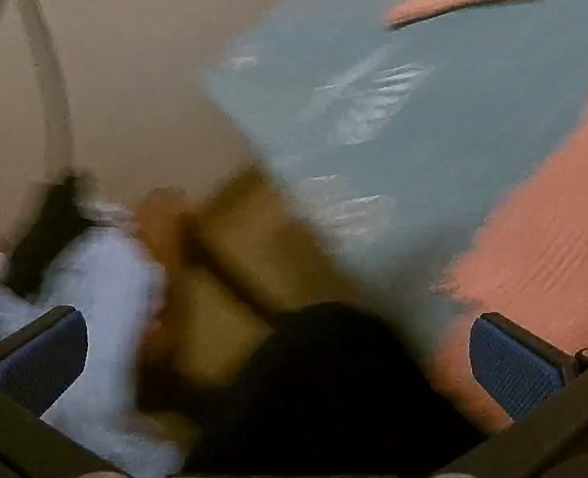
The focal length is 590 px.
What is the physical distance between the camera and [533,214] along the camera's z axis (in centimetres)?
30.5

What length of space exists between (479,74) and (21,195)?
153.2 cm

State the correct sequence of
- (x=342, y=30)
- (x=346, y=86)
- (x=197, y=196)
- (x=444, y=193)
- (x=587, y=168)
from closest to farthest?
(x=587, y=168), (x=444, y=193), (x=346, y=86), (x=342, y=30), (x=197, y=196)

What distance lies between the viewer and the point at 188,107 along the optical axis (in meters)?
1.676

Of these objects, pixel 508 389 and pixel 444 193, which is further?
pixel 444 193

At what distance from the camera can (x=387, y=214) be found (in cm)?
41.1

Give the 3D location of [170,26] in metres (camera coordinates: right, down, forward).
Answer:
(-0.345, -0.589, 1.567)

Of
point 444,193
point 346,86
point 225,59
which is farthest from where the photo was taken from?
point 225,59

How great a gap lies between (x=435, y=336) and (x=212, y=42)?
4.850 feet

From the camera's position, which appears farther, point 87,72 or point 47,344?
point 87,72

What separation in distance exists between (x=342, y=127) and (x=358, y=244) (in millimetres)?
181

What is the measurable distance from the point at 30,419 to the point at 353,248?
34.8 cm

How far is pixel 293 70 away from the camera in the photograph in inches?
30.00

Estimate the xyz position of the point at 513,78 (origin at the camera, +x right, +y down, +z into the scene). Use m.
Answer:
(0.168, -0.119, 0.422)

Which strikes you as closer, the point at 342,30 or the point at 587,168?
the point at 587,168

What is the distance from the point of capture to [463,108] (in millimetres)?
441

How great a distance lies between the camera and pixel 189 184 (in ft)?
5.817

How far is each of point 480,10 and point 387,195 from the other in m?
0.251

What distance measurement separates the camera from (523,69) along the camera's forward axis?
42.1 centimetres

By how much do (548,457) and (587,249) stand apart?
0.752ft

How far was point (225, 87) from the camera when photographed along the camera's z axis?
2.995 ft

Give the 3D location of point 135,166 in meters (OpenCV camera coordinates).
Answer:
(-0.463, -0.208, 1.703)

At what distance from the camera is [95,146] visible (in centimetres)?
164.1
